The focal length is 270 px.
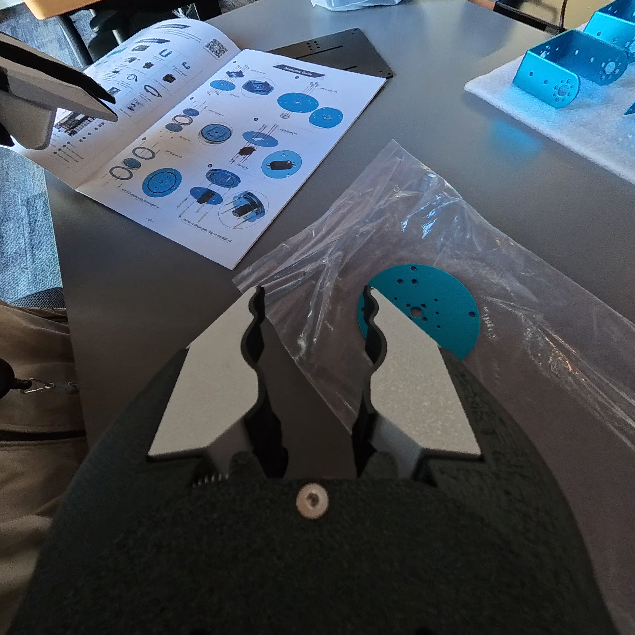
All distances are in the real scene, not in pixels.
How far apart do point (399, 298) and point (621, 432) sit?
0.452 feet

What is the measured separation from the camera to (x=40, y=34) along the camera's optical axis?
97.82 inches

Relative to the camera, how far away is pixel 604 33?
0.870 feet

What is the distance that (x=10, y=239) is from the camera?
1376 mm

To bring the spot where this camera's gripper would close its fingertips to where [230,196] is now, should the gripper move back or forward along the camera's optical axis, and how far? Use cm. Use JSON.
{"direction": "forward", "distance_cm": 9.8}

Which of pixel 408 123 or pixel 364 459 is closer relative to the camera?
pixel 364 459

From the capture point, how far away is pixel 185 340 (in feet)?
0.63

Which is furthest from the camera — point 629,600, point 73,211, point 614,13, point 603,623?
point 614,13

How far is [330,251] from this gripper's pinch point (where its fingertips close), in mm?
70

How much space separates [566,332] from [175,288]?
0.907ft

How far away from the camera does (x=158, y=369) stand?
186mm

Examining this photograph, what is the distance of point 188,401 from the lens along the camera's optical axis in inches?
2.89

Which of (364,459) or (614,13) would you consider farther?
(614,13)

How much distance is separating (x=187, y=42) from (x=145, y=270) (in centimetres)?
33.3

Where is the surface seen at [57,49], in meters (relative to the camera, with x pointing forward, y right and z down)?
(2.306, -2.248, -2.323)

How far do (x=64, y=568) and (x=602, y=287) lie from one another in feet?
0.91

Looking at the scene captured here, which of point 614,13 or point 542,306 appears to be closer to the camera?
point 542,306

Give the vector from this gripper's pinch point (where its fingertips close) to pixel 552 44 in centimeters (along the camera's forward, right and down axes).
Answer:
(10.5, 22.8, -24.8)

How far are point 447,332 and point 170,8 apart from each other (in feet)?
3.37

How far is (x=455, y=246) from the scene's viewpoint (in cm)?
20.0

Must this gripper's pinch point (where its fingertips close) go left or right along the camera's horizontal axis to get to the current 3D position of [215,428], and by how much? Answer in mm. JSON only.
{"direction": "left", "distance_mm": 25}

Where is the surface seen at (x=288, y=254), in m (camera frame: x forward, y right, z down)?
(0.212, -0.023, -0.050)

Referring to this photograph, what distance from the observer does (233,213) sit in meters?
0.24

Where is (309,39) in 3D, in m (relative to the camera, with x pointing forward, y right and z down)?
(0.360, -0.010, -0.376)

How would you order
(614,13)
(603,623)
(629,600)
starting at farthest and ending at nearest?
(614,13) → (629,600) → (603,623)

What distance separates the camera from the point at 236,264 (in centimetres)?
21.7

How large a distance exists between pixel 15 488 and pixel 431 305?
0.897 ft
